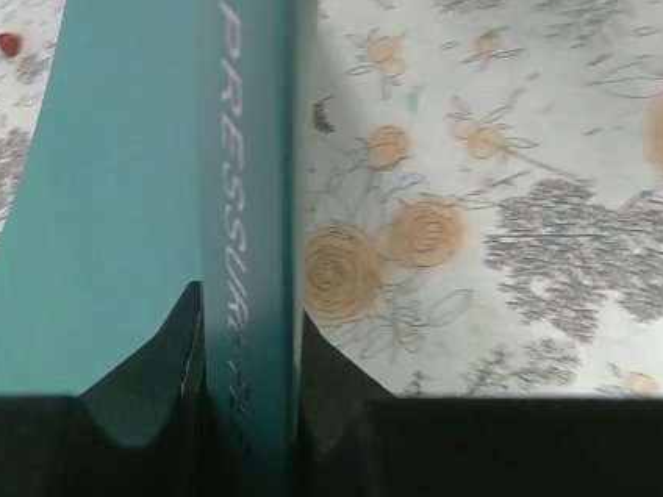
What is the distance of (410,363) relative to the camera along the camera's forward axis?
10.49 inches

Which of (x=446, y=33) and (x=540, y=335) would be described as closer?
(x=540, y=335)

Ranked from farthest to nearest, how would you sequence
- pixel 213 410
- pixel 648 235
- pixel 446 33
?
1. pixel 446 33
2. pixel 648 235
3. pixel 213 410

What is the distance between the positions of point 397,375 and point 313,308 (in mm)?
43

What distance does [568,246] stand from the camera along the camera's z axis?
0.845ft

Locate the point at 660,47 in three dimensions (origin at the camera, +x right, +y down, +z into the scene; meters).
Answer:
(0.121, -0.075, 0.259)

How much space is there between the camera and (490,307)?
26.2 centimetres

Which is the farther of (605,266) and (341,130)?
(341,130)

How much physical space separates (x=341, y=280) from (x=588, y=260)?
0.092 m

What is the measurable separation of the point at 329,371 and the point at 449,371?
17.7 cm

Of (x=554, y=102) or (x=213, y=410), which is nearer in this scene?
(x=213, y=410)

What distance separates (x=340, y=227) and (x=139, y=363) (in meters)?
0.192

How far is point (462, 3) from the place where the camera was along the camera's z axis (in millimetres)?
282

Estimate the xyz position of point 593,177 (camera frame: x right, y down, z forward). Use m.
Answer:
(0.096, -0.027, 0.258)

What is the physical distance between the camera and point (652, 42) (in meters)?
0.260

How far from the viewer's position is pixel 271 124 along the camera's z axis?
0.215 ft

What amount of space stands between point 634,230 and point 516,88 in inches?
2.72

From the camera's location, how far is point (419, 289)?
0.269 m

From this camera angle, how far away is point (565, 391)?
0.823 feet

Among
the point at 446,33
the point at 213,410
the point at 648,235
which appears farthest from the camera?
the point at 446,33

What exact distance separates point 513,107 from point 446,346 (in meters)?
0.097

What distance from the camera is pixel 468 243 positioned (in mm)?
267

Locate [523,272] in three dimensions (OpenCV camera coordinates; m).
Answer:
(0.070, 0.009, 0.260)
